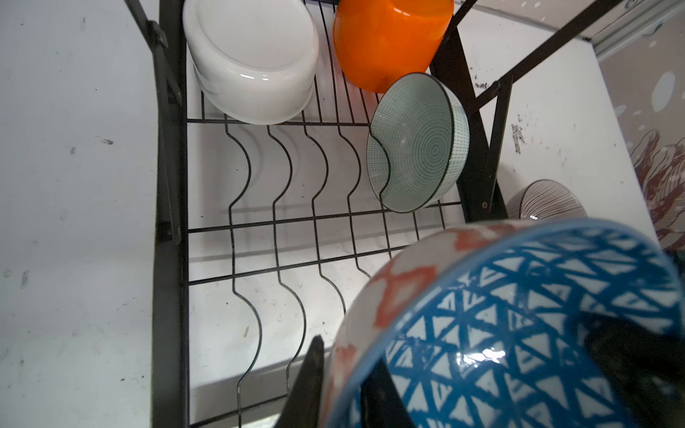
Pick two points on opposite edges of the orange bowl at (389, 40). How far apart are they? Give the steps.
True size ~ 10.7 cm
Edges: (334, 46), (439, 46)
Size in pixels = 439 - 334 = 105 px
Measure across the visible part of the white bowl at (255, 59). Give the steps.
True size ~ 9.4 cm
Edges: (193, 62), (317, 62)
Size in pixels = 317 - 193 = 124 px
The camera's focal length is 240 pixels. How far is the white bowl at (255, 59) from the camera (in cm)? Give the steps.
Depth = focal length * true size / size in pixels = 240 * 9.4 / 124 = 18.2 cm
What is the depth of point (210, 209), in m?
0.215
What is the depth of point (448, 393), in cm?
11.1
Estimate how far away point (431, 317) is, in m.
0.109
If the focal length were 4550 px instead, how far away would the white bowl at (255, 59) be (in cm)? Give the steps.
Depth = focal length * true size / size in pixels = 4550 * 9.4 / 124 = 344.9 cm
